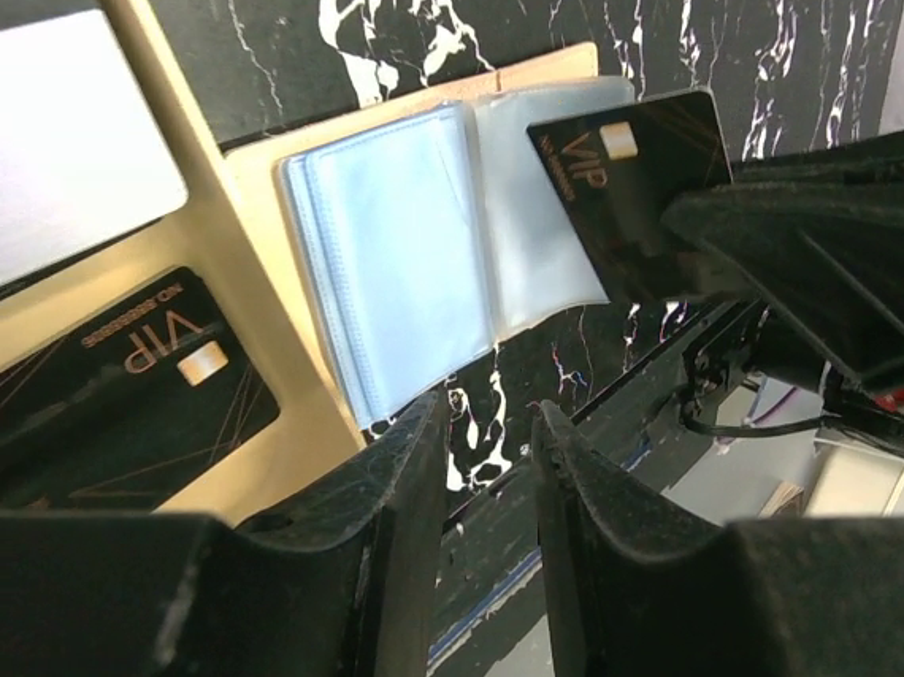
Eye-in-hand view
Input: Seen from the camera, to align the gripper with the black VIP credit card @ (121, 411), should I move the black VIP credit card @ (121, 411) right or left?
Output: right
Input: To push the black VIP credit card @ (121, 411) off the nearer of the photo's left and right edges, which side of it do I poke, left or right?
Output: right
